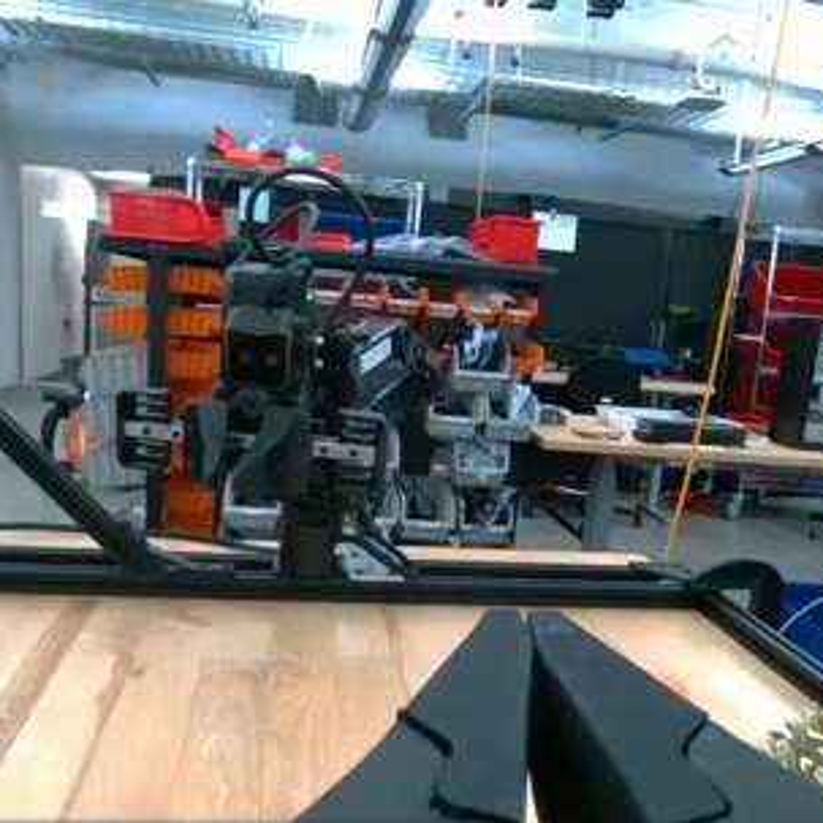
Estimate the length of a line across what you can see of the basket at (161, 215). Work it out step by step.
Actual size ≈ 27.4 cm
Edges: (112, 217), (210, 217)
Size in pixels = 210 - 112 = 98 px
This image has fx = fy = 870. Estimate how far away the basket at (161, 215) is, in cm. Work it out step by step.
Depth = focal length · actual size / size in pixels = 870 · 27.4 / 98 = 243.2 cm
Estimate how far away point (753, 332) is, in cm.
396.2
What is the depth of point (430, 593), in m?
0.762
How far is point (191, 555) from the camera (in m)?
0.776
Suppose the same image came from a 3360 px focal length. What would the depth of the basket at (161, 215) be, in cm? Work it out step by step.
Depth = focal length · actual size / size in pixels = 3360 · 27.4 / 98 = 939.4 cm
